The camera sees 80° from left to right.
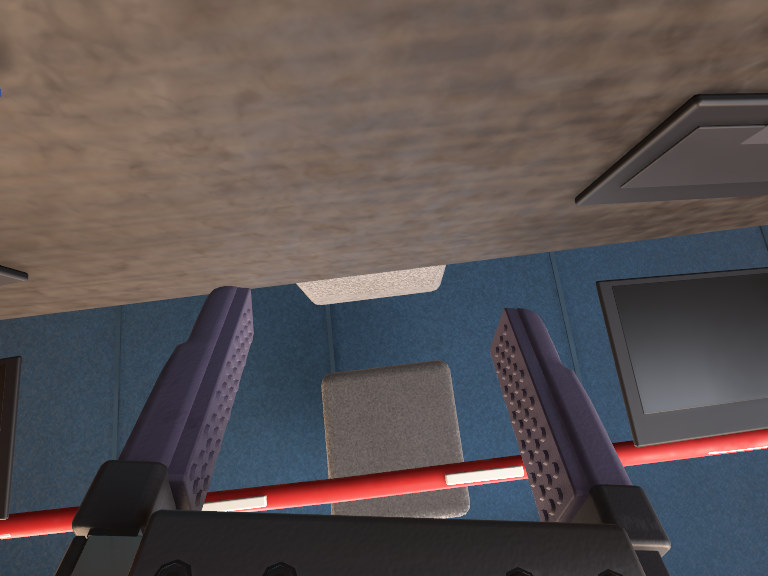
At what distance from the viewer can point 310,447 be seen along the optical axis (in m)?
2.423

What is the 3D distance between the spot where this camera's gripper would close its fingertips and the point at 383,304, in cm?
247.0

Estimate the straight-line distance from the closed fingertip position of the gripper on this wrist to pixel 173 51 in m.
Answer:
0.323

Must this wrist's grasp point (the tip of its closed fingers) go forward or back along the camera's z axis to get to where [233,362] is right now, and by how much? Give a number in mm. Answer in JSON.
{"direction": "back", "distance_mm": 25}

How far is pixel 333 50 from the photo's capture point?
0.361m

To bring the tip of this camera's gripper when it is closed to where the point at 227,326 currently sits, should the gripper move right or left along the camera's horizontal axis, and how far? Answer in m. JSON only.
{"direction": "left", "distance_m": 0.035}

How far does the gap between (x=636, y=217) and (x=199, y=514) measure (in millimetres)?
902

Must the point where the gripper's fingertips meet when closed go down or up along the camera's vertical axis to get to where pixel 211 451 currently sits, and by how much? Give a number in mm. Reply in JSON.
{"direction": "down", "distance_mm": 23}

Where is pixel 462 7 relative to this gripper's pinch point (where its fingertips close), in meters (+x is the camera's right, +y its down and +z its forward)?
(0.059, -0.214, 0.205)

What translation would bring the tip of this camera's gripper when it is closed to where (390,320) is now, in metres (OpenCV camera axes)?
(0.038, 0.173, 2.444)

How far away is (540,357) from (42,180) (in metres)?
0.564

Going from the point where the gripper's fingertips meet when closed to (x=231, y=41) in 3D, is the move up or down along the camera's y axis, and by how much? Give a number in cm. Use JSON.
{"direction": "up", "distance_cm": 19.2}

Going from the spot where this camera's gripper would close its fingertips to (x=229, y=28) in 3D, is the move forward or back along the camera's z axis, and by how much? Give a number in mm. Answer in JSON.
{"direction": "forward", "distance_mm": 200}

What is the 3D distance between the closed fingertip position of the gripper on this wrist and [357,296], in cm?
171.3

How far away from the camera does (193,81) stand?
14.78 inches

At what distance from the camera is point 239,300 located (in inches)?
4.59

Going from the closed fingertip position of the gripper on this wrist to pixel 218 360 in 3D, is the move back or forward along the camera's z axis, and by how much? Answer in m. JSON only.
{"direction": "back", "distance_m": 0.030}

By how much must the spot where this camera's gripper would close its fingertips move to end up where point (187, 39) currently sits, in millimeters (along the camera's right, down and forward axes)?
(-141, -190, 205)

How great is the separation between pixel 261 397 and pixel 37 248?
196.7cm

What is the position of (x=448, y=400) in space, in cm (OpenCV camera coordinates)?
(24.9, 43.4, 177.5)
